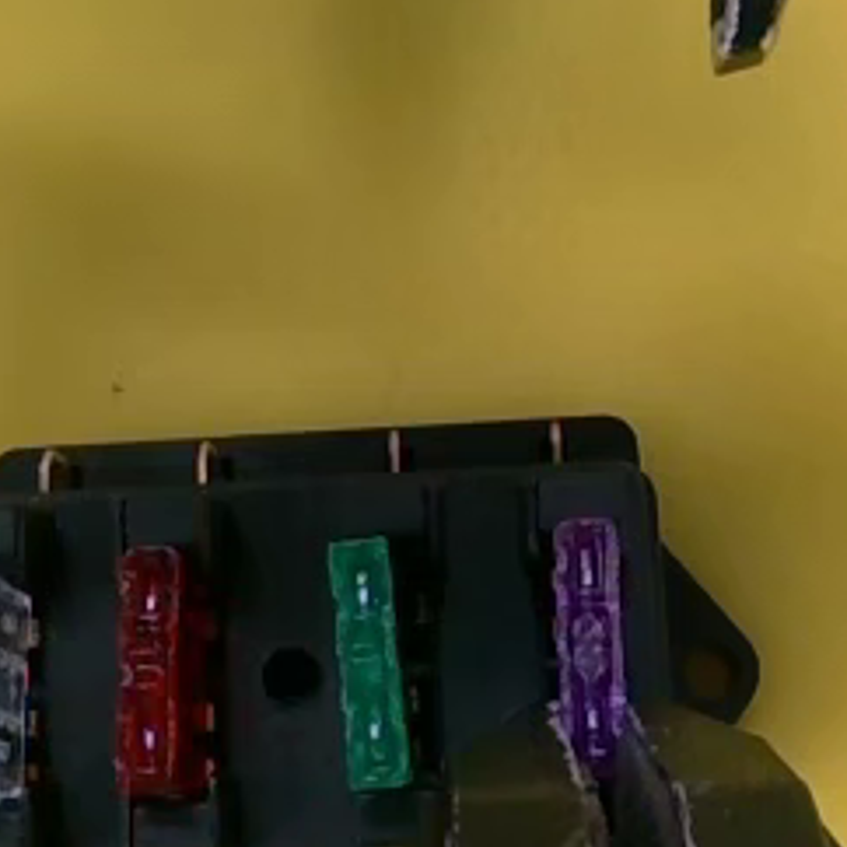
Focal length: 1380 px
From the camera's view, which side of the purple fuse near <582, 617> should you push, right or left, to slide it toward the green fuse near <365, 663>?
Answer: right
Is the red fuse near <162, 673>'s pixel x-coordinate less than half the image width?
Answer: yes
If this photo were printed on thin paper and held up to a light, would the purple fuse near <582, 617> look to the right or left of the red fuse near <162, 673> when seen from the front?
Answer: right
